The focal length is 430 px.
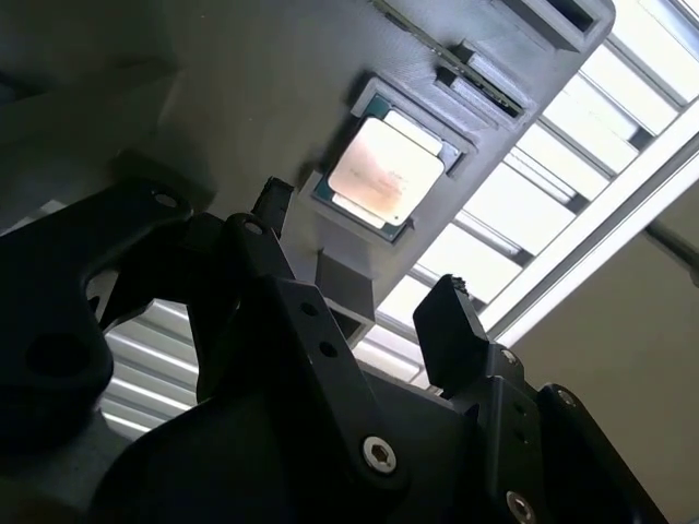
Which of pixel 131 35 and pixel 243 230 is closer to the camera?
pixel 243 230

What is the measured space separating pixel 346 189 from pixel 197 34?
0.089 metres

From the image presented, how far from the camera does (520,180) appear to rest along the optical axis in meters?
0.218

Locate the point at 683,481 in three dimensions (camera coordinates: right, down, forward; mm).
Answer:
(1368, 904, 1753)

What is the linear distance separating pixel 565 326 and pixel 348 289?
49.9 centimetres

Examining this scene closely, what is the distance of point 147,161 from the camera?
0.667 ft

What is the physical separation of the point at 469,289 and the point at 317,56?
0.496ft

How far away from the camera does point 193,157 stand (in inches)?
7.97

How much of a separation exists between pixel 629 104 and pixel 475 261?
10.4 centimetres

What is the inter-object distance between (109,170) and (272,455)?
189 mm

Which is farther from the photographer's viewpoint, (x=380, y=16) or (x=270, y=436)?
(x=380, y=16)

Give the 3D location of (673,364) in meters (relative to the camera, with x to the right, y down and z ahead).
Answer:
(0.534, 0.169, 0.703)

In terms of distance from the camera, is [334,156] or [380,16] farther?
[334,156]

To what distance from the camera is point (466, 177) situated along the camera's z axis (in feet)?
0.678

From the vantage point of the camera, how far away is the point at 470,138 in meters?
0.196

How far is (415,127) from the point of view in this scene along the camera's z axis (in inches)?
7.26

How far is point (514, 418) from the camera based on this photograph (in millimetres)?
89

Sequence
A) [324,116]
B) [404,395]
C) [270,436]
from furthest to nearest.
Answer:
1. [324,116]
2. [404,395]
3. [270,436]

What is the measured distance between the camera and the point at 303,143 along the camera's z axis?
19.9 cm

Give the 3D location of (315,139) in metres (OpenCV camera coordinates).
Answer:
(-0.015, -0.056, 0.199)

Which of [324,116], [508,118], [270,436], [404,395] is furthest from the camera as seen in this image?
[324,116]

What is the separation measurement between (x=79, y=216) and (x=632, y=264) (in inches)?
23.24

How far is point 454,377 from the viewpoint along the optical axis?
0.411ft
